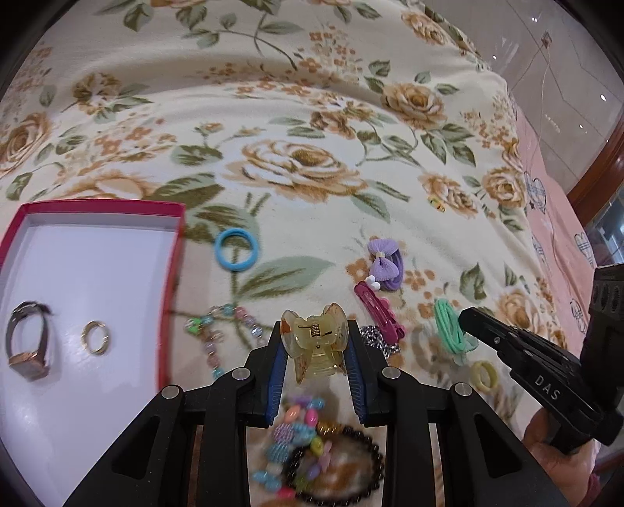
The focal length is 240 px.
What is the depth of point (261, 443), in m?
0.12
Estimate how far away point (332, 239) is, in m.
0.23
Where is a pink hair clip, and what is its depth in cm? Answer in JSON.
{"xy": [393, 331], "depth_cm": 18.9}
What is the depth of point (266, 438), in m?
0.12
